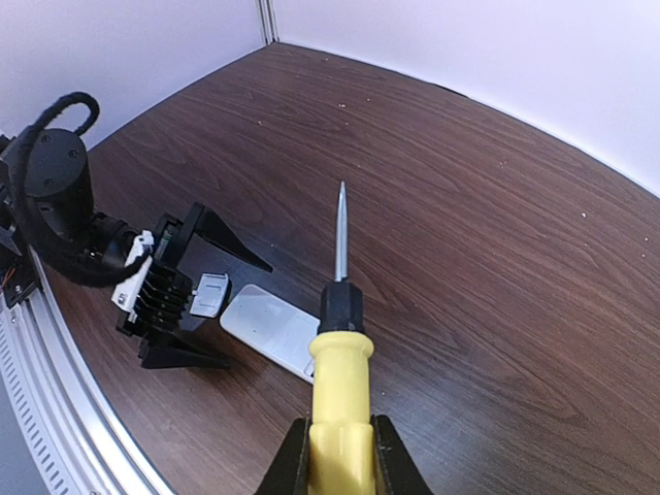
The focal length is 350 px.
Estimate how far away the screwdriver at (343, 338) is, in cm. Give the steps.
Actual size ≈ 1.5 cm
Edges: (315, 338), (368, 338)
Size in pixels = 368 − 315 = 53 px
Depth = focal length × actual size ÷ size in pixels = 350 × 1.5 ÷ 53 = 9.9 cm
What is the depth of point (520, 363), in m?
0.288
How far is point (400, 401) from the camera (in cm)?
27.9
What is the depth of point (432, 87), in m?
0.593
